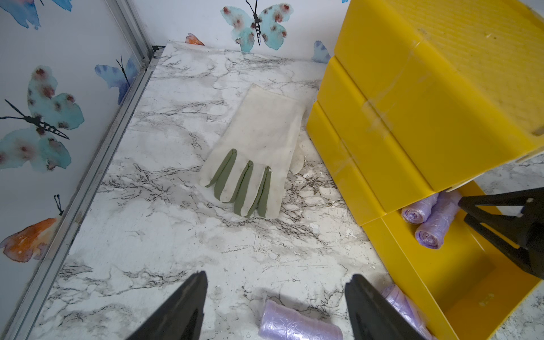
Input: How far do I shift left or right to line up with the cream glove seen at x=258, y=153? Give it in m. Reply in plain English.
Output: In the left-right direction, the cream glove seen at x=258, y=153 is displaced from the claw by 0.029m to the left.
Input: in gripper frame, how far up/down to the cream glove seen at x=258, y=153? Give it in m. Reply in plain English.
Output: In the gripper's own frame, the vertical correction needed to align with the cream glove seen at x=258, y=153 is 0.040m down.
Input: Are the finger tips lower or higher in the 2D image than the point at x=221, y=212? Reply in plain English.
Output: In the 2D image, the finger tips appear lower than the point at x=221, y=212.
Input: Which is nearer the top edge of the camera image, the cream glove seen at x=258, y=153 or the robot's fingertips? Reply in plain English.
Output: The cream glove seen at x=258, y=153 is nearer the top of the camera image than the robot's fingertips.
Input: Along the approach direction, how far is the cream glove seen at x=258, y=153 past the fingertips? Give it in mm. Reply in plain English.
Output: Along where the gripper points, the separation between its tips and the cream glove seen at x=258, y=153 is 264mm.
